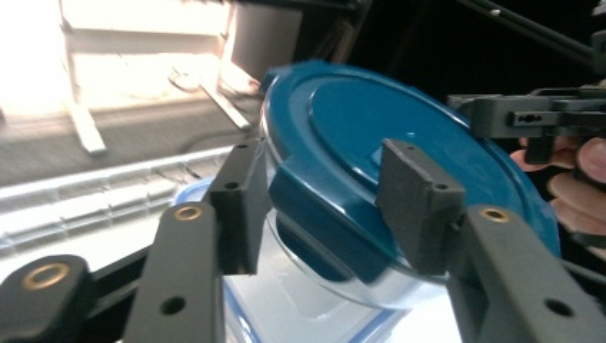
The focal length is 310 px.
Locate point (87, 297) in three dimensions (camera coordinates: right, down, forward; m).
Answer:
(-0.043, 0.025, 0.061)

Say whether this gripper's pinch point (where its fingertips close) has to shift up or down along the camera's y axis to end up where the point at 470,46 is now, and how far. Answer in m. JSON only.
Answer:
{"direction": "up", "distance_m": 0.431}

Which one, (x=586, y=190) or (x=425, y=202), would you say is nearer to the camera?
(x=425, y=202)

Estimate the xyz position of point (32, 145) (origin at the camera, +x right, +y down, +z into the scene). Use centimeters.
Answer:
(-111.7, -11.0, 126.8)

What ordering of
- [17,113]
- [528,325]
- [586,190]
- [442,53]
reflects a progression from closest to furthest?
[528,325], [586,190], [442,53], [17,113]

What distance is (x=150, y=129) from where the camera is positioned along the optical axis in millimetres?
1581

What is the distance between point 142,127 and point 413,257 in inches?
67.86

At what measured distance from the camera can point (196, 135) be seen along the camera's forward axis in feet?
5.465

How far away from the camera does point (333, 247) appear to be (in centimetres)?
10.8

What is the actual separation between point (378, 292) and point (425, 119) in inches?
5.24

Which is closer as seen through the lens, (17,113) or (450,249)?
(450,249)

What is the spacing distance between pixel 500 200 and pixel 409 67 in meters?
1.208

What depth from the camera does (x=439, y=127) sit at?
0.652ft

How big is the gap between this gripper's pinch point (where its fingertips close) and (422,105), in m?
0.137

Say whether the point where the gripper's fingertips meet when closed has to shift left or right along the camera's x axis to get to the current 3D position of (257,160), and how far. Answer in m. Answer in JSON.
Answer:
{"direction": "left", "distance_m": 0.024}

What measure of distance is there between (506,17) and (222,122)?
56.26 inches

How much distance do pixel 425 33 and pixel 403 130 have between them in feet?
3.858

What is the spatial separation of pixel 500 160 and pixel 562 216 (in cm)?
8.4

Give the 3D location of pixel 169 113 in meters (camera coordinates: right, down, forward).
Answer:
(-0.746, -0.325, 1.725)

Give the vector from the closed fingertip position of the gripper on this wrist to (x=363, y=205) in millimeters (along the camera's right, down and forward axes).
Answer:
(12, 10, -1)

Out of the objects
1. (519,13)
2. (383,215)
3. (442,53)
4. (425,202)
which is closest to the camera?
(425,202)

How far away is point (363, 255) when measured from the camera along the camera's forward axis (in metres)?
0.102

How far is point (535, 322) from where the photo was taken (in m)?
0.046

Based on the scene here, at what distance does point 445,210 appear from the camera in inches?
3.04

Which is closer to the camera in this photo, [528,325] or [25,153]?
[528,325]

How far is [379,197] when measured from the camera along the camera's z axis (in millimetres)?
107

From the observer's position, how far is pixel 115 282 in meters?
0.071
